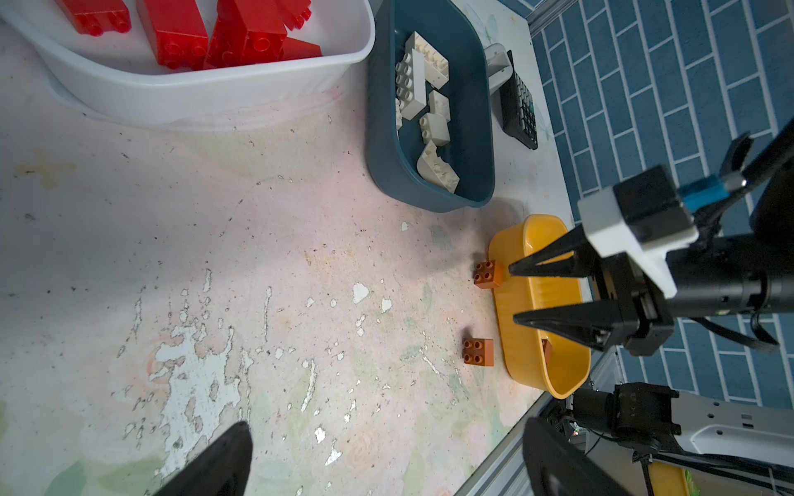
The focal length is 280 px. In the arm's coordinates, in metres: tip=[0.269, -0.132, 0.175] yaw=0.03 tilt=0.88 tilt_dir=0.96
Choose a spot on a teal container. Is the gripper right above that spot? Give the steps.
Teal container: pixel (386, 142)
Going straight down, the gripper lands at: (261, 373)
Error right in the image ≈ 0.087 m
Error up in the image ≈ 0.200 m
Image right, in the arm's axes = (cos(yaw), sin(yaw)) = (cos(0.03), sin(0.03)) = (1.000, 0.030)
Image up, in the arm's axes = (-sin(yaw), cos(yaw)) = (-0.030, 1.000)
Move = error right × image right + error up × image up = 0.087 × (1.000, 0.030) + 0.200 × (-0.030, 1.000) = (0.081, 0.203) m
New position = tip + move = (0.269, -0.132) + (0.081, 0.203) = (0.350, 0.071) m
Distance to move = √(0.081² + 0.203²) = 0.219 m
Lined up (within 0.02 m)? 0.219 ≥ 0.02, so no
